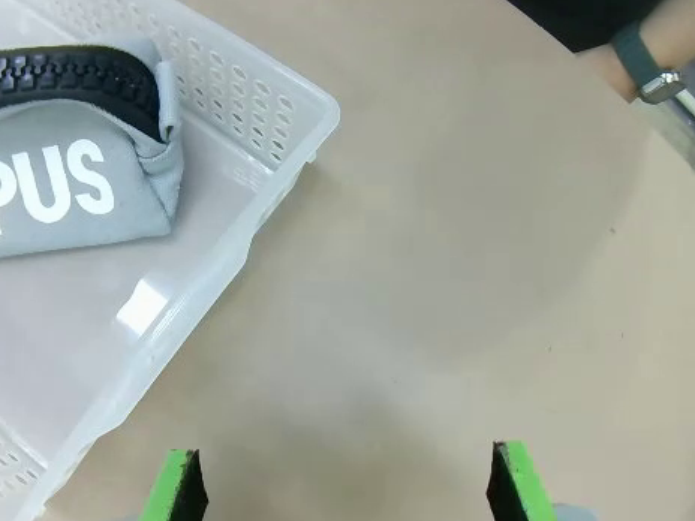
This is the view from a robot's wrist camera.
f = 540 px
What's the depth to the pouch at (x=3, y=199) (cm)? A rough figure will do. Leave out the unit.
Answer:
20
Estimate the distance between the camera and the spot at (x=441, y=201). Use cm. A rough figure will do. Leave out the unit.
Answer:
28
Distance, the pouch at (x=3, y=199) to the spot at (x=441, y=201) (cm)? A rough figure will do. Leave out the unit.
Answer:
22
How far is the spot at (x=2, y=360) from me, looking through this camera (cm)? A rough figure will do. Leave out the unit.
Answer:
22
